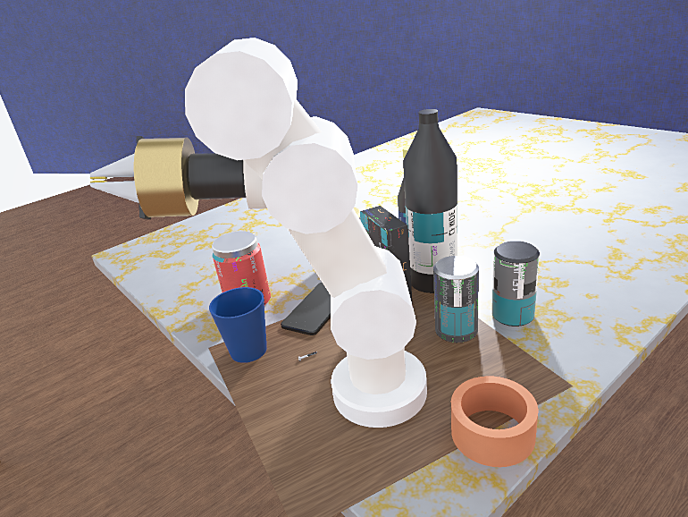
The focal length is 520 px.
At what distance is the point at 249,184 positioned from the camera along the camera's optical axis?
0.54m

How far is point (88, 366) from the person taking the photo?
2.34 meters

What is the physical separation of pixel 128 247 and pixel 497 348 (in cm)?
89.6

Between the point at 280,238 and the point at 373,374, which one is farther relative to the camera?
the point at 280,238

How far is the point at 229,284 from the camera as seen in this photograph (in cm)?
90.7

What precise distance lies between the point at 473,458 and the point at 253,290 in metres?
0.41

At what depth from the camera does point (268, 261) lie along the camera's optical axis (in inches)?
43.41

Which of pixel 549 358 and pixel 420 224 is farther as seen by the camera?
pixel 420 224

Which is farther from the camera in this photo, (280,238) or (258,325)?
(280,238)

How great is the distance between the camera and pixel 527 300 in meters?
0.79

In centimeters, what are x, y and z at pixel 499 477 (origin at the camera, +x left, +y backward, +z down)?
(-17.7, -58.9, 24.8)

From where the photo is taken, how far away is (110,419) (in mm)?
2029

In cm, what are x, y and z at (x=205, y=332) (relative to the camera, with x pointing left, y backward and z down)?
(24.2, -90.2, 12.8)

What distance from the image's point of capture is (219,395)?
2.08 metres

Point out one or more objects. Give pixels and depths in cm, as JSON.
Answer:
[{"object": "bottle", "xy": [430, 199], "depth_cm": 84.1}, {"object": "can", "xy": [456, 299], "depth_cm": 75.7}, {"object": "cup", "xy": [244, 327], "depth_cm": 77.5}]

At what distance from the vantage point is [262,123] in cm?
48.6

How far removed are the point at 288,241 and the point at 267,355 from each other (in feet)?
1.30

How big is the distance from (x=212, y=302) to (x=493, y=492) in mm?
474
